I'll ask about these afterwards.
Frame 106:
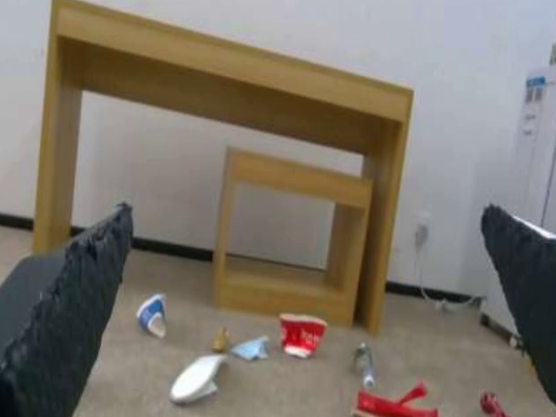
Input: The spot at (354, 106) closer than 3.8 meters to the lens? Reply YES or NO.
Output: YES
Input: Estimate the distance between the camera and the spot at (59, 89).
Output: 1.50 meters
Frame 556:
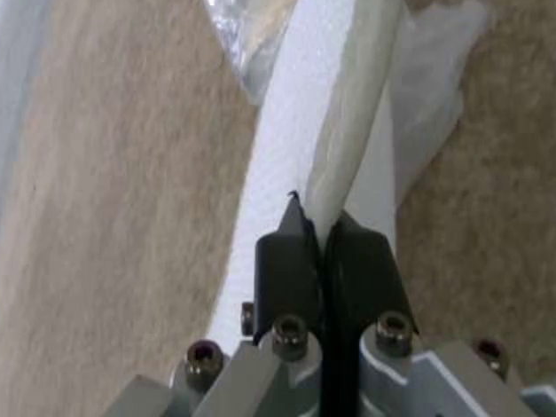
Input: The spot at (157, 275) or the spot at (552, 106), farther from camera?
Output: the spot at (157, 275)
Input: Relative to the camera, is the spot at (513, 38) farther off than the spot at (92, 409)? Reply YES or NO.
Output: NO
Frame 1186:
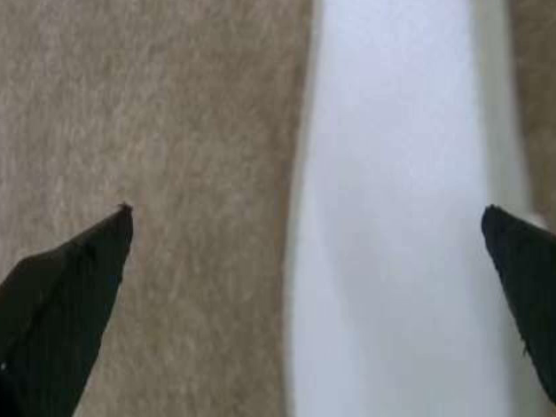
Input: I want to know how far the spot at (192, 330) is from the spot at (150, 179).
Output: 0.08 meters
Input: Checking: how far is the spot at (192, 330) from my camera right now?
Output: 0.23 meters
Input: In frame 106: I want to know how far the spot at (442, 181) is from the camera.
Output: 2.39 meters
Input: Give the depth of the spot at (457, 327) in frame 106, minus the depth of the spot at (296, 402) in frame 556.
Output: 1.96 meters
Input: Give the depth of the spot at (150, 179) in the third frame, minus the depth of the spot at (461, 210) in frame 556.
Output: 0.10 meters
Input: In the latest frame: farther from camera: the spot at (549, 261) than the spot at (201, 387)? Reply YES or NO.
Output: NO
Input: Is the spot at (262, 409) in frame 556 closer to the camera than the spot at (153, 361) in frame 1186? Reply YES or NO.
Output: YES
